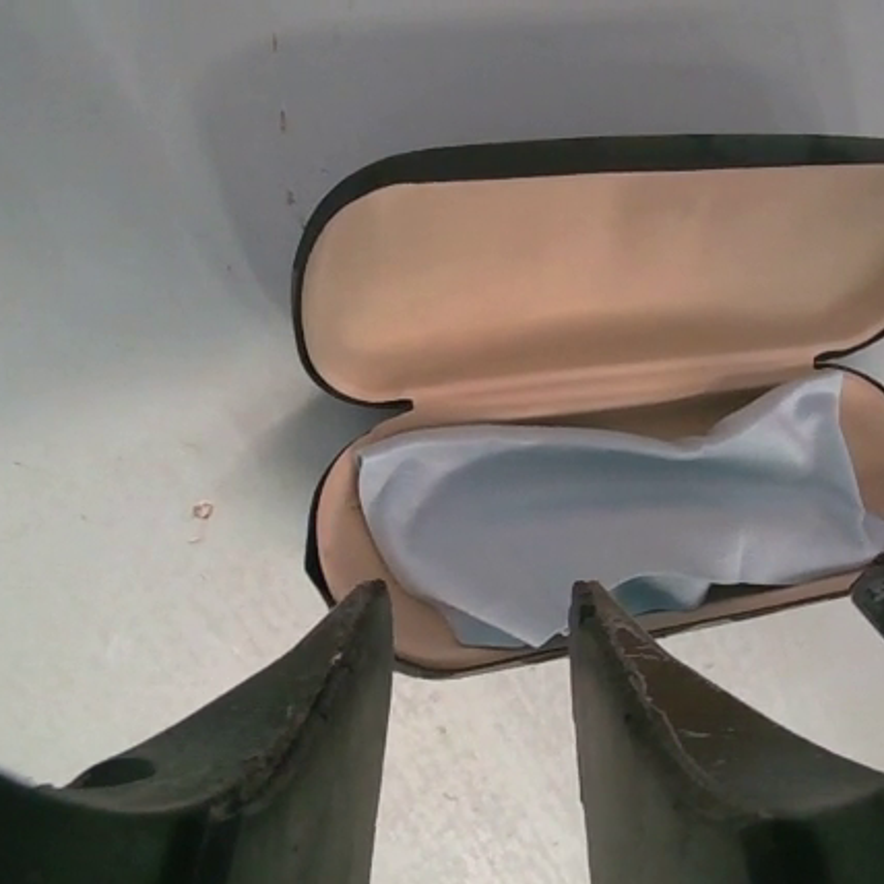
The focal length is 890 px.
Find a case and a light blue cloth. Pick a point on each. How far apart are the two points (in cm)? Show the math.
Case: at (577, 279), depth ≈ 19.2 cm
Light blue cloth: at (511, 511), depth ≈ 20.0 cm
Offset across the image ≈ 5.2 cm
Depth offset = 20.0 − 19.2 = 0.8 cm
Distance = √(offset across the image² + depth offset²) = √(5.2² + 0.8²) = 5.3 cm
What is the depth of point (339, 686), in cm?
9.8
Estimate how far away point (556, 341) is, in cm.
20.3
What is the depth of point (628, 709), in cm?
9.0
